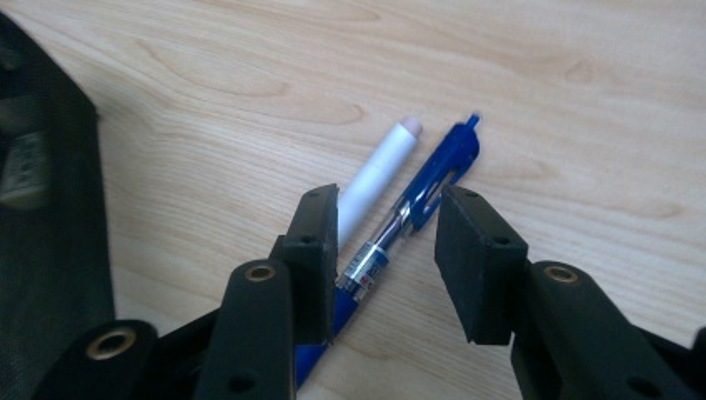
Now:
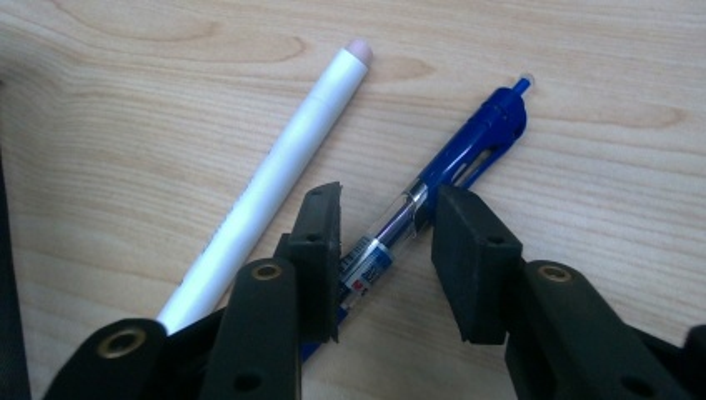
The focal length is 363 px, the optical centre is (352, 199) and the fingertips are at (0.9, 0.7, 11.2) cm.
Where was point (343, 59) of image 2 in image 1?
[399, 132]
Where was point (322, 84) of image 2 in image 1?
[380, 152]
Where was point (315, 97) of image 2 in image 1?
[375, 164]
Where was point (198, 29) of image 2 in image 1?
[272, 87]
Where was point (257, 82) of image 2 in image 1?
[320, 141]
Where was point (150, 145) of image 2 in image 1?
[227, 186]
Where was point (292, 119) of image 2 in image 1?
[354, 179]
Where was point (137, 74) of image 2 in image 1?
[217, 121]
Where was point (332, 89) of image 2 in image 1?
[389, 157]
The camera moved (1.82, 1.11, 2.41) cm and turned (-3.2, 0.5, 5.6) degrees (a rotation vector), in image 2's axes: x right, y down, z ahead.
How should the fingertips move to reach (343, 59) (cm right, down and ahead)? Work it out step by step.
Match in image 1: (399, 132)
Lens distortion: small
Without the rotation = (399, 132) rotated by (3.2, -0.5, -5.6) degrees = (389, 107)
Shift in y = 107 − 59 = 48 px
Pixels from centre = 107 − 199 = -92 px
Depth = (focal length × move down − pixels from centre × move ahead) / shift = (363 × 1.11 − (-92) × 2.41) / 48 = (402.93 − (-221.72)) / 48 = 624.65 / 48 = 13.0 cm
Right of the camera = (x − centre x) × depth / focal length = (343 − 352) × 13.0 / 363 = -0.3 cm
Down from the camera = (y − centre y) × depth / focal length = (59 − 199) × 13.0 / 363 = -5.0 cm
Offset = (right, down, depth) − fingertips = (-0.3, -5.0, 13.0) − (0.9, 0.7, 11.2) = (-1.2, -5.7, 1.8) cm
Between the fingers? no
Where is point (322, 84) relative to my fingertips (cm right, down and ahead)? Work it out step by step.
Match in image 1: (380, 152)
Lens distortion: small
Without the rotation = (380, 152) rotated by (3.2, -0.5, -5.6) degrees = (371, 129)
Shift in x = 371 − 322 = 49 px
Pixels from centre = 371 − 352 = 19 px
Depth = (focal length × move right − pixels from centre × move ahead) / shift = (363 × 1.82 − 19 × 2.41) / 49 = (660.66 − 45.79) / 49 = 614.87 / 49 = 12.5 cm
Right of the camera = (x − centre x) × depth / focal length = (322 − 352) × 12.5 / 363 = -1.0 cm
Down from the camera = (y − centre y) × depth / focal length = (84 − 199) × 12.5 / 363 = -4.0 cm
Offset = (right, down, depth) − fingertips = (-1.0, -4.0, 12.5) − (0.9, 0.7, 11.2) = (-1.9, -4.7, 1.3) cm
Between the fingers? no
